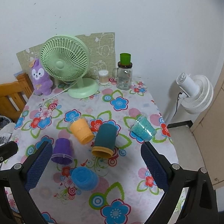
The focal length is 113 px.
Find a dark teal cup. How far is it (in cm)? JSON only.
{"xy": [104, 140], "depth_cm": 33.6}
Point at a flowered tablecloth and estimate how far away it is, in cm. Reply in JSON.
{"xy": [115, 196], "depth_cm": 25.8}
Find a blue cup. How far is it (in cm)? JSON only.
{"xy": [84, 178], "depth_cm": 24.2}
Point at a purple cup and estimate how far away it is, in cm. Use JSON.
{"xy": [62, 151], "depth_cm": 30.9}
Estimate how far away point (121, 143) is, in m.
0.381
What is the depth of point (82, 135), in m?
0.362
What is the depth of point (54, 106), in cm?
54.9
